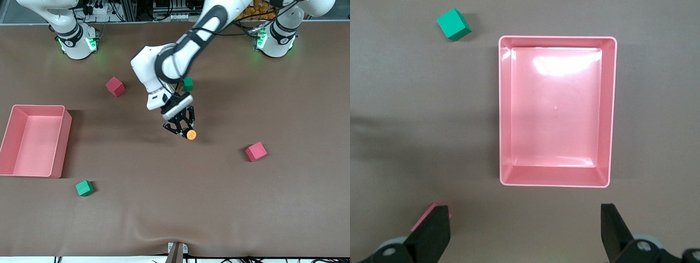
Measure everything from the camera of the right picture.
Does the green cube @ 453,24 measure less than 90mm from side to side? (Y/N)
Y
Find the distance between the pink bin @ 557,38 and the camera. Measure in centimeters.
Roughly 53.0cm.
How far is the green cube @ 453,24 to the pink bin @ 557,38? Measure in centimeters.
About 23.3cm, straight-line.
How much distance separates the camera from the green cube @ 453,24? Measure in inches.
Approximately 22.3in.
